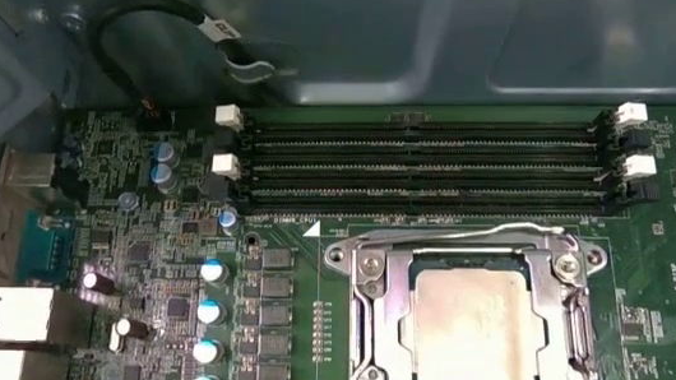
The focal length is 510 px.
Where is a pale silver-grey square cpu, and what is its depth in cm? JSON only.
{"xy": [471, 329], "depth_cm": 17.2}
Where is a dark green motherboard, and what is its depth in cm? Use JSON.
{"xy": [283, 324], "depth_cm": 17.8}
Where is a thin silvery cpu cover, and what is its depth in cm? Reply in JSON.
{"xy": [378, 324], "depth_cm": 17.6}
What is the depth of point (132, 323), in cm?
17.5
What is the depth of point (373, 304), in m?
0.179
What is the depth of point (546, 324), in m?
0.172
